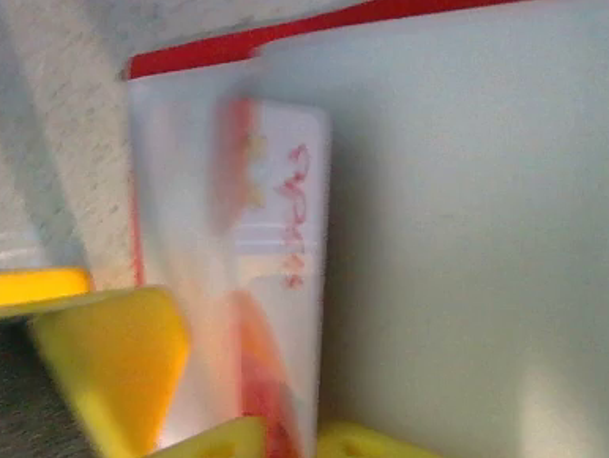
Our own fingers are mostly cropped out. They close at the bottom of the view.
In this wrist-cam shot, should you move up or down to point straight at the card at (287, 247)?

Up.

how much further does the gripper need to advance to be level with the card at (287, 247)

Approx. 2.7 cm.

